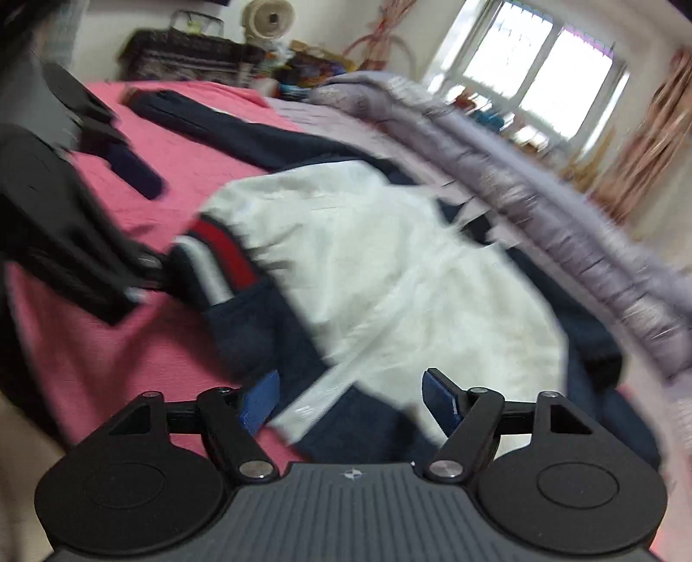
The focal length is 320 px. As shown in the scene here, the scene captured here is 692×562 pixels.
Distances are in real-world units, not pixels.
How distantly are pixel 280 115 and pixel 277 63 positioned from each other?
1342 mm

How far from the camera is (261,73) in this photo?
1.550 m

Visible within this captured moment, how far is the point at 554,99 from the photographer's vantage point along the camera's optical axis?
86.84 inches

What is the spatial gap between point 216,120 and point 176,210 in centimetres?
26.1

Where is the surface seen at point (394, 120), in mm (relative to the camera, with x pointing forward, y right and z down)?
(1042, 148, -644)

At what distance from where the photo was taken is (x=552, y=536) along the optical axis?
3.3 cm

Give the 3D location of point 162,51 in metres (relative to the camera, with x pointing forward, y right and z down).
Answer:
(0.949, -0.867, -1.119)

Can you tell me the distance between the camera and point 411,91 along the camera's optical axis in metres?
1.002

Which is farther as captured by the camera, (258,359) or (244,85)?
(244,85)

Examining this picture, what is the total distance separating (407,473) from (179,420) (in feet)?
0.210

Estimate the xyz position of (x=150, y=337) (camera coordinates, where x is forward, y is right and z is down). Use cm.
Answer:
(15.8, -11.5, 2.2)

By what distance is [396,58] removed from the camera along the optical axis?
210.6 cm

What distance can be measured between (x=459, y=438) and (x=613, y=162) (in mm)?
2538

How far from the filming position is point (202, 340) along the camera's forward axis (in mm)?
173

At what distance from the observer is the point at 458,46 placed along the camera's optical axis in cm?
228.3

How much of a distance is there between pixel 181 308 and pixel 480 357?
0.776 feet

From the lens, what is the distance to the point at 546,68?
210.5cm

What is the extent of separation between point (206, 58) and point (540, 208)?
1.628 m

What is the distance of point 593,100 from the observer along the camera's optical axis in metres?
1.997

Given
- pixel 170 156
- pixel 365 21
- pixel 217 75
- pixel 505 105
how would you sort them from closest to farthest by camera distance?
1. pixel 170 156
2. pixel 217 75
3. pixel 365 21
4. pixel 505 105

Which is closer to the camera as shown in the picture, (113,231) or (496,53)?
(113,231)

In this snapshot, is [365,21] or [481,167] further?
[365,21]

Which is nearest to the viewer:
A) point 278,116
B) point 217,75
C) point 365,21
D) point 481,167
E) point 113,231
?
point 113,231
